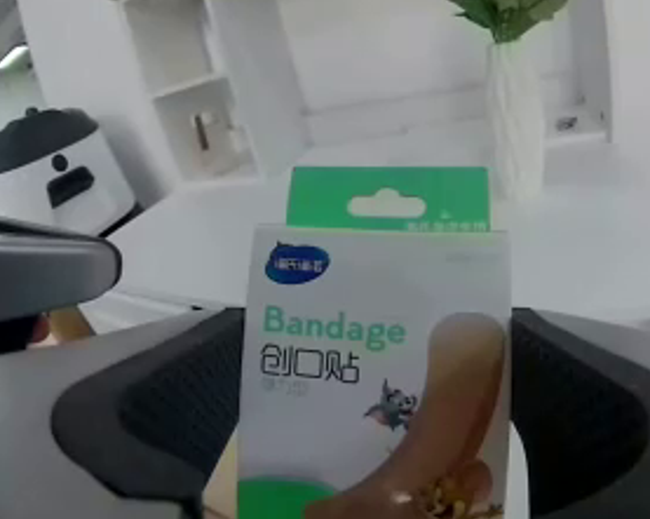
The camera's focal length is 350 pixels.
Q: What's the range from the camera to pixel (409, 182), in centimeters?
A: Roughly 9.7 centimeters.
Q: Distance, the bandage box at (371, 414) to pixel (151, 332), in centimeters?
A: Roughly 5.4 centimeters.
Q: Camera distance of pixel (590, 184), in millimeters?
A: Roughly 394 millimeters.
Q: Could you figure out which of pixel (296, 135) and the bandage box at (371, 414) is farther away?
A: Pixel (296, 135).
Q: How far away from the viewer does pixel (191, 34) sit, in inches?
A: Roughly 32.6 inches.
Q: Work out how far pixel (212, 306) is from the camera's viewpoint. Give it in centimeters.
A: Roughly 46.8 centimeters.
